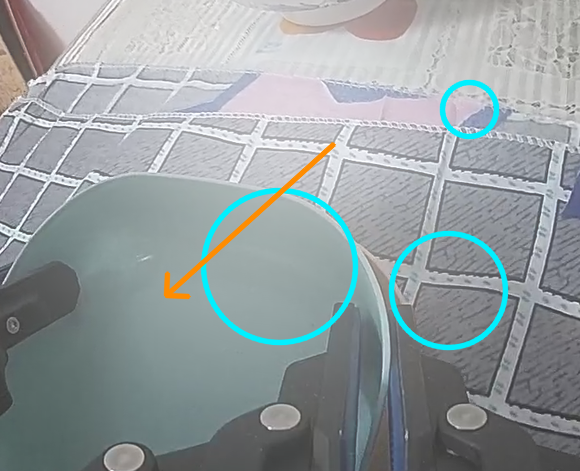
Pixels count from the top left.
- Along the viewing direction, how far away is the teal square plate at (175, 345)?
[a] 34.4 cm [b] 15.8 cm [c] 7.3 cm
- [b]
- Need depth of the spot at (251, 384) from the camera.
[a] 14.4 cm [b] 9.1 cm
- [a]
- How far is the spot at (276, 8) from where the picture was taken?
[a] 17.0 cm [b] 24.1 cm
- [b]
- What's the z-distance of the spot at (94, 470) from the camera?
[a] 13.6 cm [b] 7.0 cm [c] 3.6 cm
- [b]
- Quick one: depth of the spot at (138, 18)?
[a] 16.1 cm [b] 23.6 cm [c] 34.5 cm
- [c]
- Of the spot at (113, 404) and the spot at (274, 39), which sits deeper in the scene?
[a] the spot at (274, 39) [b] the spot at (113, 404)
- [a]
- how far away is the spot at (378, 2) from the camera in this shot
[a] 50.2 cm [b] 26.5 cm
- [b]
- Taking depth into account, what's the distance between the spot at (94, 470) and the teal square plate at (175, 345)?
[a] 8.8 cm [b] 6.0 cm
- [a]
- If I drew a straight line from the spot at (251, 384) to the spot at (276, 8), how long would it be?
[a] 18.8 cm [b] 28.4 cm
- [a]
